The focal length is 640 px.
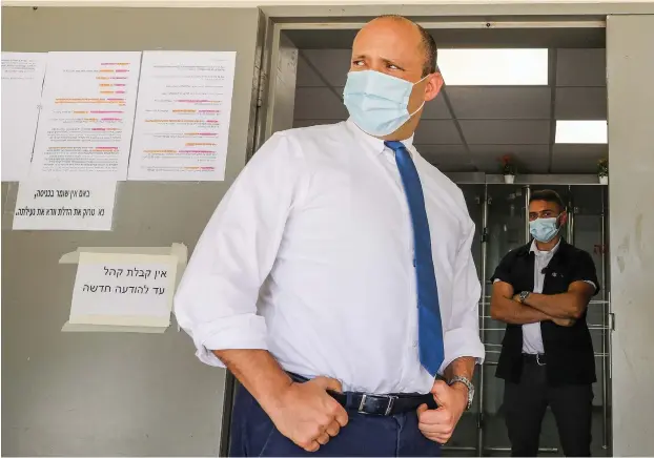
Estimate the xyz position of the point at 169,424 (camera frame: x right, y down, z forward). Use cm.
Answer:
(-44, 55, 178)

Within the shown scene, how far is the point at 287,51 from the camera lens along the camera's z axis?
2217 millimetres

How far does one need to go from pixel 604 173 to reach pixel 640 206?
411 centimetres

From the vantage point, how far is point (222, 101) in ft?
6.46

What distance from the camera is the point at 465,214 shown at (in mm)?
1552

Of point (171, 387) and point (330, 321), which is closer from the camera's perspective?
point (330, 321)

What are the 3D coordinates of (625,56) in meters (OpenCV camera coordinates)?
(0.89, -0.51, 1.89)

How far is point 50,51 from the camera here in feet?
6.82

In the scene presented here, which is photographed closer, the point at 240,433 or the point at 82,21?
the point at 240,433

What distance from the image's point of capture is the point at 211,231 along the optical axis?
118 cm

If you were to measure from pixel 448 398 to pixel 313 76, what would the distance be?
133 inches

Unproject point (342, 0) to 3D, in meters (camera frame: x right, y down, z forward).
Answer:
(0.05, -0.73, 2.04)

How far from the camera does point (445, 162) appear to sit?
6062 mm

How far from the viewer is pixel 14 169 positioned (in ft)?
6.56

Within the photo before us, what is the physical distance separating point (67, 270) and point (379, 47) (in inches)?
45.4

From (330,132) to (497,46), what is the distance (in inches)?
40.4

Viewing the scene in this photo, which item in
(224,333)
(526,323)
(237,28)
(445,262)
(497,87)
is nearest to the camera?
(224,333)

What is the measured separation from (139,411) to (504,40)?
1.63 metres

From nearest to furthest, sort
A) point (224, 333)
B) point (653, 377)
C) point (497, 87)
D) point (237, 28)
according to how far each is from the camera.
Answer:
point (224, 333) < point (653, 377) < point (237, 28) < point (497, 87)

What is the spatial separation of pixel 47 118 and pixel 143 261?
59 centimetres

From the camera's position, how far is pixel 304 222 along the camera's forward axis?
1264 mm

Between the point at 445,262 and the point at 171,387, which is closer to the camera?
the point at 445,262

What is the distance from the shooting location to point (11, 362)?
1.88m
